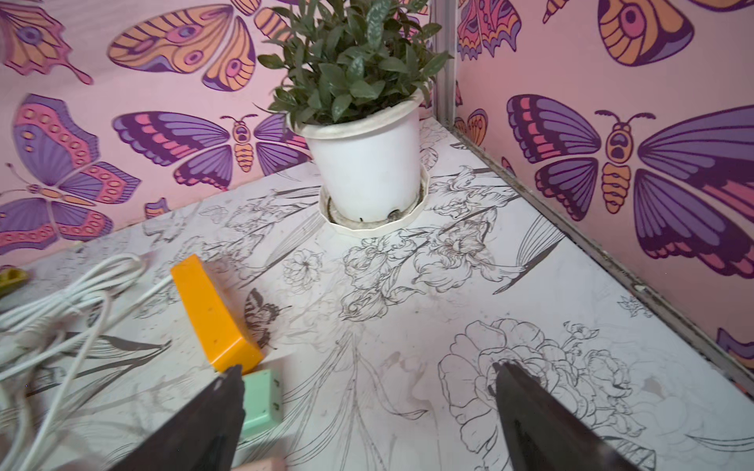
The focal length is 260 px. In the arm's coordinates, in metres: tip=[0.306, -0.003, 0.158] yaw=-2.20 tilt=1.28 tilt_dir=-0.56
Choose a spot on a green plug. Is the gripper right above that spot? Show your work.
Green plug: pixel (260, 393)
Where the gripper would land: (412, 458)
Error right in the picture ≈ -0.121 m
Error up in the picture ≈ 0.038 m
Picture right, in the arm's axes = (cos(yaw), sin(yaw)) = (cos(-2.20), sin(-2.20)) = (-0.589, -0.808)
Picture up, in the arm's axes = (-sin(yaw), cos(yaw)) = (0.808, -0.589)
Move = error right * picture right + error up * picture up = -0.121 * (-0.589, -0.808) + 0.038 * (0.808, -0.589) = (0.102, 0.075) m
Goal = tip + move = (0.306, -0.003) + (0.102, 0.075) = (0.408, 0.072) m
Distance to move = sqrt(0.102^2 + 0.075^2) = 0.127 m
Lined up (within 0.02 m)? 0.127 >= 0.02, so no
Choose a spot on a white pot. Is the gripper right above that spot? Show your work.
White pot: pixel (367, 171)
Where the gripper would land: (412, 458)
Error right in the picture ≈ -0.020 m
Error up in the picture ≈ 0.233 m
Picture right, in the arm's axes = (cos(yaw), sin(yaw)) = (cos(-2.20), sin(-2.20)) = (-0.589, -0.808)
Picture up, in the arm's axes = (-sin(yaw), cos(yaw)) = (0.808, -0.589)
Move = error right * picture right + error up * picture up = -0.020 * (-0.589, -0.808) + 0.233 * (0.808, -0.589) = (0.200, -0.121) m
Goal = tip + move = (0.306, -0.003) + (0.200, -0.121) = (0.506, -0.124) m
Distance to move = sqrt(0.200^2 + (-0.121)^2) = 0.234 m
Lined up (within 0.02 m)? 0.234 >= 0.02, so no
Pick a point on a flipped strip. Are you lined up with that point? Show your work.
Flipped strip: pixel (213, 313)
Where the gripper would land: (412, 458)
Error right in the picture ≈ -0.180 m
Error up in the picture ≈ 0.100 m
Picture right, in the arm's axes = (cos(yaw), sin(yaw)) = (cos(-2.20), sin(-2.20)) = (-0.589, -0.808)
Picture up, in the arm's axes = (-sin(yaw), cos(yaw)) = (0.808, -0.589)
Move = error right * picture right + error up * picture up = -0.180 * (-0.589, -0.808) + 0.100 * (0.808, -0.589) = (0.187, 0.087) m
Goal = tip + move = (0.306, -0.003) + (0.187, 0.087) = (0.493, 0.084) m
Distance to move = sqrt(0.187^2 + 0.087^2) = 0.206 m
Lined up (within 0.02 m)? 0.206 >= 0.02, so no
